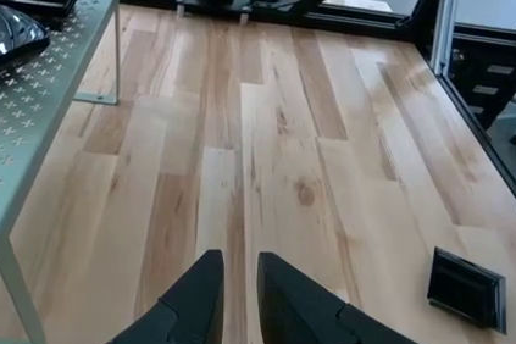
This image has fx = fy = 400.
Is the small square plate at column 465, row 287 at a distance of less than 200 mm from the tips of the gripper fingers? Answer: no
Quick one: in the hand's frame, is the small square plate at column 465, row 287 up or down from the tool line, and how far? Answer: 132 mm down
